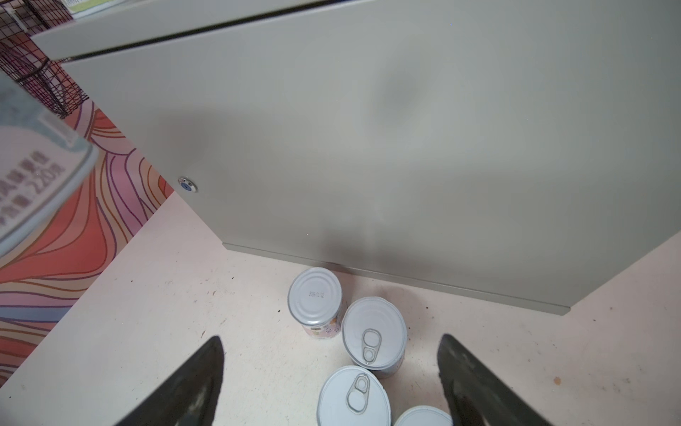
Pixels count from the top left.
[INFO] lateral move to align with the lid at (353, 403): Right 2.9 centimeters
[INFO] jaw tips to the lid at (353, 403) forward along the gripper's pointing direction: 7.2 centimeters
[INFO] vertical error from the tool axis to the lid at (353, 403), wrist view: Down 18.2 centimeters
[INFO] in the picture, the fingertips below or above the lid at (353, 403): Above
